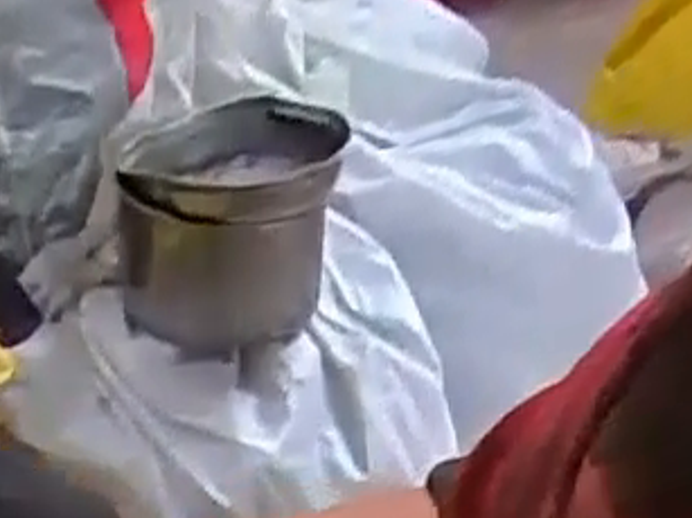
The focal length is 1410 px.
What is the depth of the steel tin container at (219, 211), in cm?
95.0
